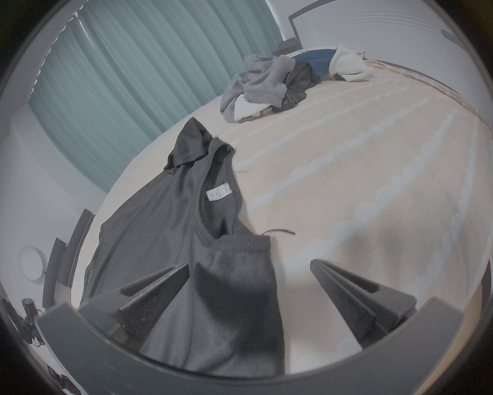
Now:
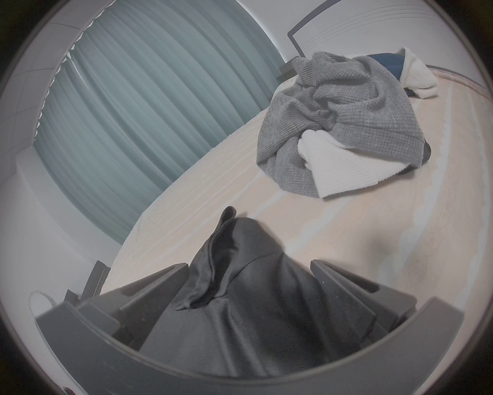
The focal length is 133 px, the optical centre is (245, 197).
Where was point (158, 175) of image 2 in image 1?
[149, 126]
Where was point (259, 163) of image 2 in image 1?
[221, 111]
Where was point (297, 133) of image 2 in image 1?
[237, 95]
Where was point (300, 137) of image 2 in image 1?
[237, 97]
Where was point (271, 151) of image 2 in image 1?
[225, 104]
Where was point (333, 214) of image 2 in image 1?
[238, 126]
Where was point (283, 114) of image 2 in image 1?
[232, 86]
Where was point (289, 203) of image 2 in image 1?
[226, 126]
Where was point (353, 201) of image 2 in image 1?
[248, 122]
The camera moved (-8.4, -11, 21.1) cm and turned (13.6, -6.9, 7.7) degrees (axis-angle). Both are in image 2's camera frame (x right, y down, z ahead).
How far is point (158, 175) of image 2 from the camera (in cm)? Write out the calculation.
In image 1: (149, 126)
Lens distortion: too large to triangulate
Estimated depth ≈ 126.9 cm
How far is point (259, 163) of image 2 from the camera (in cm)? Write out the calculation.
In image 1: (221, 111)
Lens distortion: too large to triangulate
Estimated depth ≈ 23.0 cm
